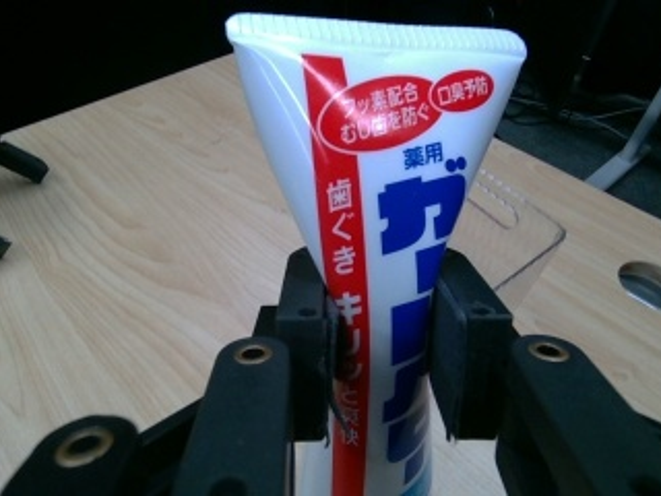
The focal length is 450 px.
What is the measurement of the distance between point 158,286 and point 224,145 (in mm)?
180

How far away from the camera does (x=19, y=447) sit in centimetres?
25.7

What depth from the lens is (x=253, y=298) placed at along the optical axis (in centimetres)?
33.1

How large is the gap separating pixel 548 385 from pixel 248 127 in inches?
18.14

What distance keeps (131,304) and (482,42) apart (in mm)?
314

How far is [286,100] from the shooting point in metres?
0.070

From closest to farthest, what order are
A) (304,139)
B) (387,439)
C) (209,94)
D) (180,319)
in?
(304,139)
(387,439)
(180,319)
(209,94)

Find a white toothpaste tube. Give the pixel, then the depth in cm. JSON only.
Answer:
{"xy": [385, 187], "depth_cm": 7.5}

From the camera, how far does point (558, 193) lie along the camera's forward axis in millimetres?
420

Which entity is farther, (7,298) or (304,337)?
(7,298)

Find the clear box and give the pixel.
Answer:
(519, 234)

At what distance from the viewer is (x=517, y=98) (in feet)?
6.036

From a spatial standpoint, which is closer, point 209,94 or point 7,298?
point 7,298

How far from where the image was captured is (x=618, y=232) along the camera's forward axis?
38.7 centimetres

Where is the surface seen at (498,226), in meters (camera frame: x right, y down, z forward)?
(0.097, -0.013, 0.257)

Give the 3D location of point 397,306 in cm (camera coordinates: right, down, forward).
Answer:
(1.3, 1.1, 8.4)

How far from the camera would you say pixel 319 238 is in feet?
0.260

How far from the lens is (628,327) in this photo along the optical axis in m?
0.321
